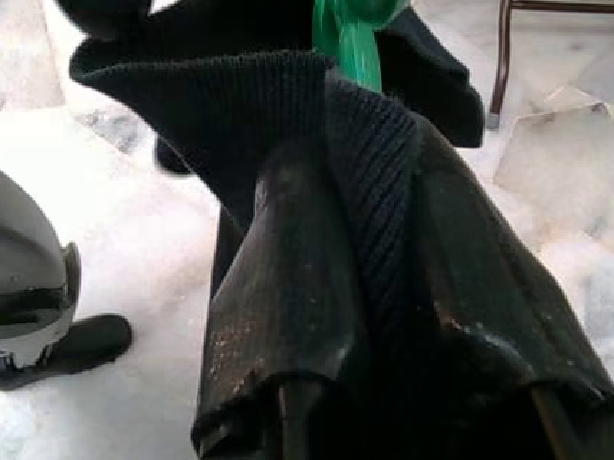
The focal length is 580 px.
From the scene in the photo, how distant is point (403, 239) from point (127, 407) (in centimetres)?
82.9

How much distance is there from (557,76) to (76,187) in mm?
950

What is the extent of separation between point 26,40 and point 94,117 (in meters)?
0.221

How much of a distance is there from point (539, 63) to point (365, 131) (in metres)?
1.248

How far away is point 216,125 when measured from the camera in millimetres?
106

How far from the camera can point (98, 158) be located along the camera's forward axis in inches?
38.02

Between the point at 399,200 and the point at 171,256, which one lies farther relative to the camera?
the point at 171,256

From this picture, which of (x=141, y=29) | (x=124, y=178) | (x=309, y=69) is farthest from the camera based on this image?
(x=124, y=178)

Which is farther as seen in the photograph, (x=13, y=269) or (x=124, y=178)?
(x=124, y=178)

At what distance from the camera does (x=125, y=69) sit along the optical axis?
0.335 feet

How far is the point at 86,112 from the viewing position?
1.001 meters

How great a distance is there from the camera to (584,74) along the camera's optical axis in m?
1.181

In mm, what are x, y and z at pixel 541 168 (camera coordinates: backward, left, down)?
(-1069, -435, -114)

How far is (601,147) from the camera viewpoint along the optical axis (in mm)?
1106

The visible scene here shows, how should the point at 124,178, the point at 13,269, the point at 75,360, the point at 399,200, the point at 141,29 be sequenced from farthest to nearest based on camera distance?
the point at 124,178, the point at 75,360, the point at 13,269, the point at 141,29, the point at 399,200

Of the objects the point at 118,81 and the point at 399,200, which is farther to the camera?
the point at 118,81

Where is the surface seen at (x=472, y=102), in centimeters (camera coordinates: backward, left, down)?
(-14.9, -4.3, -3.3)

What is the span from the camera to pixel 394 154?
66 mm

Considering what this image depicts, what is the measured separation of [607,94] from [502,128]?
0.264 metres

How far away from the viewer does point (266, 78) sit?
9.3cm

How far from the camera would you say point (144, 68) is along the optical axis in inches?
3.96

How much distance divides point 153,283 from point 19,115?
1.310 feet

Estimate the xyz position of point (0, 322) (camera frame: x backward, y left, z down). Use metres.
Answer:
(-0.461, 0.246, 0.074)
